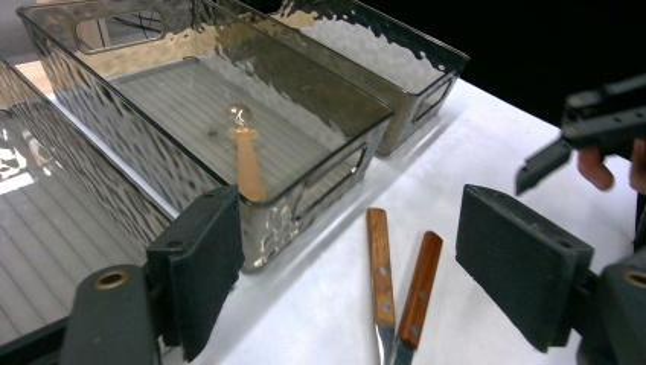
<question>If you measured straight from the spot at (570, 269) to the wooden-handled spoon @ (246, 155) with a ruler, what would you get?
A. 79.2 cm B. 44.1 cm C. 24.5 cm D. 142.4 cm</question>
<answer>C</answer>
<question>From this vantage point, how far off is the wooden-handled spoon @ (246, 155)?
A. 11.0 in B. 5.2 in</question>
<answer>A</answer>
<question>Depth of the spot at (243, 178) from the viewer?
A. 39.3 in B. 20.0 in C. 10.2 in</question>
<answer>C</answer>
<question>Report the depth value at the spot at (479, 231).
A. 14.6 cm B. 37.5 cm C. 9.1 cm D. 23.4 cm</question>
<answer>C</answer>
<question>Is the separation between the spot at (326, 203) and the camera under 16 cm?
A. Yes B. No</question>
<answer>B</answer>
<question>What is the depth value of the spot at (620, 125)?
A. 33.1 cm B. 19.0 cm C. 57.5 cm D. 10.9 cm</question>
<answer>B</answer>
